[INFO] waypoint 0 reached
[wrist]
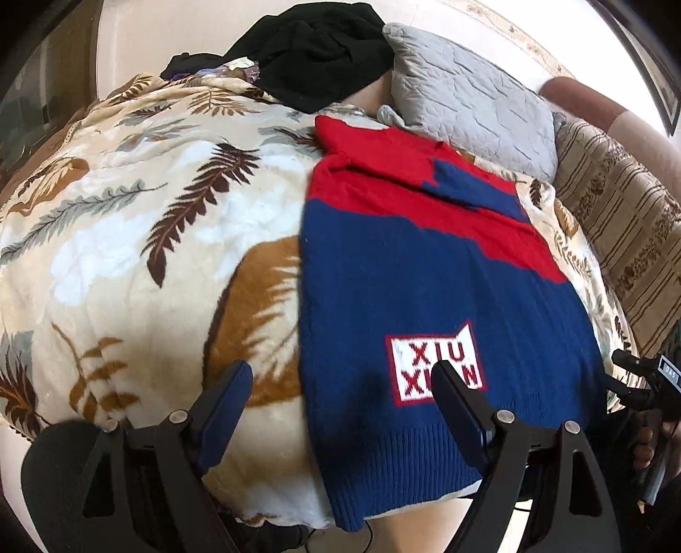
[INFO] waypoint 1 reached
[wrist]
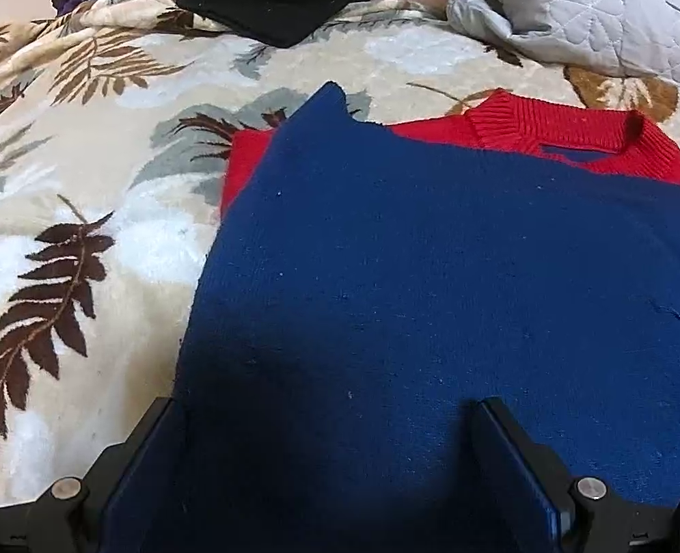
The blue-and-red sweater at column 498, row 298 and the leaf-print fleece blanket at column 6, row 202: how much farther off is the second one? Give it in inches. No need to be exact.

3 in.

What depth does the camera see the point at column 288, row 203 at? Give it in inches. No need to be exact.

6 in.

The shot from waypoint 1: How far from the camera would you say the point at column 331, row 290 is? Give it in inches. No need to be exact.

5 in.

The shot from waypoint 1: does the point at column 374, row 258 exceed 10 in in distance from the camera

No.

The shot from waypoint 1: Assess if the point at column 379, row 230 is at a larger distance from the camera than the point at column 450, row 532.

Yes.

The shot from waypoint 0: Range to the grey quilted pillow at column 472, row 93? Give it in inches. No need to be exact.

17 in.

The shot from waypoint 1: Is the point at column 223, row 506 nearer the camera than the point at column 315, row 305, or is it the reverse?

The point at column 223, row 506.

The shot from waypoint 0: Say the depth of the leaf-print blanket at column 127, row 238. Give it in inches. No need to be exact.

6 in.

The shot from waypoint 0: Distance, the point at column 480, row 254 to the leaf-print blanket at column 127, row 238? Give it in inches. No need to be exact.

13 in.

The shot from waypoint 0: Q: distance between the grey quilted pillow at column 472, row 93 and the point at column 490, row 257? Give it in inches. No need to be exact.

19 in.

